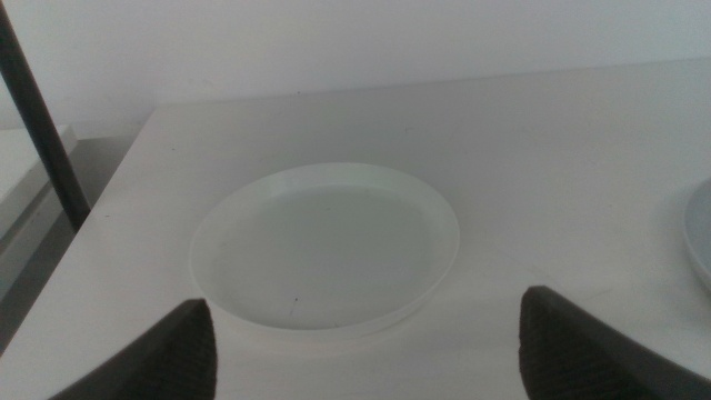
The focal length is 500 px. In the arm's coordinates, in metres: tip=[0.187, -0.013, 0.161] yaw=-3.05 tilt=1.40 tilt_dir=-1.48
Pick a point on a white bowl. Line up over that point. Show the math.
White bowl: pixel (324, 246)
Going straight down, the gripper lands: below the image
Gap right in the image ~ -0.031 m
Gap up in the image ~ 0.212 m
Image right, in the arm's axes = (cos(yaw), sin(yaw)) = (cos(-3.05), sin(-3.05)) = (-0.996, -0.091)
Image up, in the arm's axes = (-sin(yaw), cos(yaw)) = (0.091, -0.996)
Move = gap right * image right + gap up * image up = -0.031 * (-0.996, -0.091) + 0.212 * (0.091, -0.996) = (0.050, -0.208) m
New position = tip + move = (0.187, -0.013) + (0.050, -0.208) = (0.237, -0.221) m
Length of the move = sqrt(0.050**2 + (-0.208)**2) = 0.214 m
Already lined up (within 0.02 m)? 0.214 >= 0.02, so no
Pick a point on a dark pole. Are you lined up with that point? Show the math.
Dark pole: pixel (18, 77)
Going straight down, the gripper lands: below the image
Gap right in the image ~ -0.245 m
Gap up in the image ~ 0.277 m
Image right, in the arm's axes = (cos(yaw), sin(yaw)) = (cos(-3.05), sin(-3.05)) = (-0.996, -0.091)
Image up, in the arm's axes = (-sin(yaw), cos(yaw)) = (0.091, -0.996)
Move = gap right * image right + gap up * image up = -0.245 * (-0.996, -0.091) + 0.277 * (0.091, -0.996) = (0.269, -0.254) m
New position = tip + move = (0.187, -0.013) + (0.269, -0.254) = (0.456, -0.267) m
Length of the move = sqrt(0.269**2 + (-0.254)**2) = 0.370 m
Lined up (within 0.02 m)? 0.370 >= 0.02, so no
